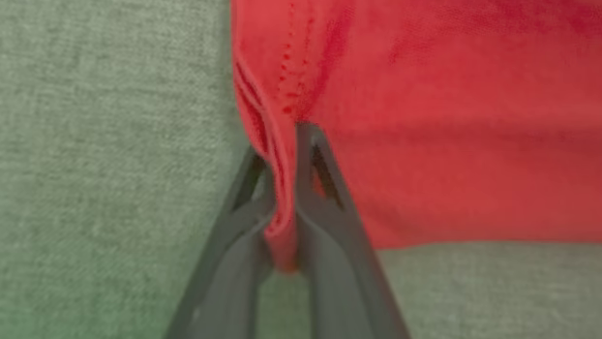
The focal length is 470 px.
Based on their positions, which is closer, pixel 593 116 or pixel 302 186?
pixel 302 186

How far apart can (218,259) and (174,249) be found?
3.1 centimetres

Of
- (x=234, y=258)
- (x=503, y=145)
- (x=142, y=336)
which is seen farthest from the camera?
(x=503, y=145)

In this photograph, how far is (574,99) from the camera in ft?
0.408

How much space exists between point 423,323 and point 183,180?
0.061m

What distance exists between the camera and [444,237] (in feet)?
0.369

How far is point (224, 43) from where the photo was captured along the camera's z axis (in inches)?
4.28

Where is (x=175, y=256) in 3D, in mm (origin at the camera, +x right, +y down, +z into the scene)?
(-26, 18, 99)

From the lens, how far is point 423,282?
0.357 ft

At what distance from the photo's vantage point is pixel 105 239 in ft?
0.319

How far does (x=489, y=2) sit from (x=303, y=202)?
82 millimetres

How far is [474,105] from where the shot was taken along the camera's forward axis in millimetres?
116

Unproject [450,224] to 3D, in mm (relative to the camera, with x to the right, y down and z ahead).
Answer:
(35, 13, 112)

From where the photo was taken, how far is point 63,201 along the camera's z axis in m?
0.096

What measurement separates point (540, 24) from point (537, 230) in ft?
0.180

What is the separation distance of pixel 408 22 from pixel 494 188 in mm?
46

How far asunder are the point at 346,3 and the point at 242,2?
1.04 inches

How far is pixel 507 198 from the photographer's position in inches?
4.61

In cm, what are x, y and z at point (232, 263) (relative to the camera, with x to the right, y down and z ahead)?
(-1.0, 1.4, 7.2)

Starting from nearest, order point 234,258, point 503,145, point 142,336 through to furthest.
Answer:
point 234,258 → point 142,336 → point 503,145

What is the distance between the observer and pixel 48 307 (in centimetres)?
9.4

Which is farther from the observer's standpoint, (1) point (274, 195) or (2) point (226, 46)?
(2) point (226, 46)
